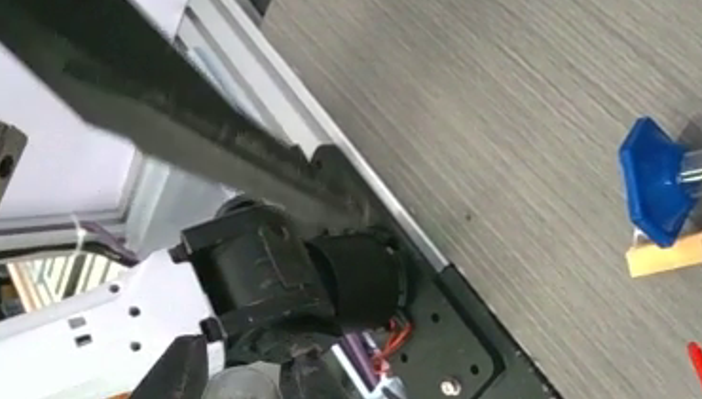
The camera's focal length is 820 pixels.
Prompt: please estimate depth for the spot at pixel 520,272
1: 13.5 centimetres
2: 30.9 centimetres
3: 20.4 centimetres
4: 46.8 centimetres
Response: 4

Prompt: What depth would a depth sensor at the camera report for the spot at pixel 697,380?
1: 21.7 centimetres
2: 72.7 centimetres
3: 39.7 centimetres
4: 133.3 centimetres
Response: 3

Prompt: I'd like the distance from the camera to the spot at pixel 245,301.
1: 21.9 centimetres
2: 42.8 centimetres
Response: 2

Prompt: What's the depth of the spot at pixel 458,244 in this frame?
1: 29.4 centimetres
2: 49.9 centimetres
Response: 2

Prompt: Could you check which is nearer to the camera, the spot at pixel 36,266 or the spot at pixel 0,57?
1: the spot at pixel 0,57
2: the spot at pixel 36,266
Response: 1

